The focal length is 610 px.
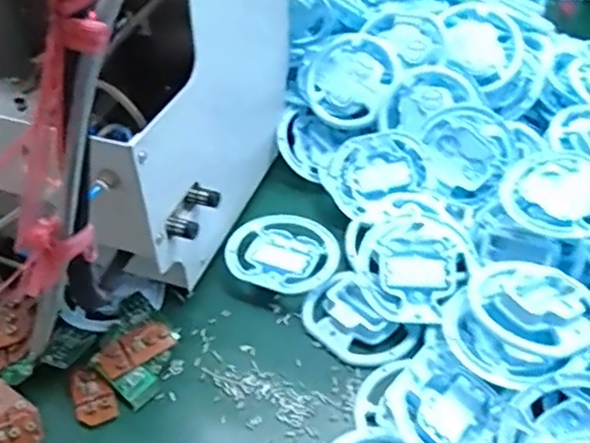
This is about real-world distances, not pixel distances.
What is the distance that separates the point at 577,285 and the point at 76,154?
1.270 ft

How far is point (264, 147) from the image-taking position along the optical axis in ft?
2.263

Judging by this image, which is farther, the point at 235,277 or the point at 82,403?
the point at 235,277

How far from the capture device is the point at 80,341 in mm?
519

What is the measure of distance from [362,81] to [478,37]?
0.136 metres

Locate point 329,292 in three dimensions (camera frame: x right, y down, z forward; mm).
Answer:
(31, 64, 548)

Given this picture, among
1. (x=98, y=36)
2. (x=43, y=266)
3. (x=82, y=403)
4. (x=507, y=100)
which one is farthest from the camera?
(x=507, y=100)

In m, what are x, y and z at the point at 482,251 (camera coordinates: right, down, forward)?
(0.172, 0.028, 0.564)

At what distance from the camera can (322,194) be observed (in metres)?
0.669

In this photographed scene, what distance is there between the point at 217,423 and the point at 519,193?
13.08 inches

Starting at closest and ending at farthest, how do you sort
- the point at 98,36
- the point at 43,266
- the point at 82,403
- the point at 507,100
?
the point at 98,36 → the point at 43,266 → the point at 82,403 → the point at 507,100

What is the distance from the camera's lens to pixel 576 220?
51.9 cm

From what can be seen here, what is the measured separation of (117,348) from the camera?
510mm

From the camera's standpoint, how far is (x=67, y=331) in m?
0.527

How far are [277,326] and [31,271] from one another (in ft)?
0.890

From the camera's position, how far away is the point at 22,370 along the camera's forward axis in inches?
19.34

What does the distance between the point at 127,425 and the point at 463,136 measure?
418mm

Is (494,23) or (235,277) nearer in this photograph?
(235,277)

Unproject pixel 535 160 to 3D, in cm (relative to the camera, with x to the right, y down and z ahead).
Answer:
(22.6, -5.8, 57.8)

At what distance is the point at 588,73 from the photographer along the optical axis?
0.677m

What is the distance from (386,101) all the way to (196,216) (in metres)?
0.258

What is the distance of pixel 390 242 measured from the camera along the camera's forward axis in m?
0.556

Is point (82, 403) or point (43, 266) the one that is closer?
point (43, 266)
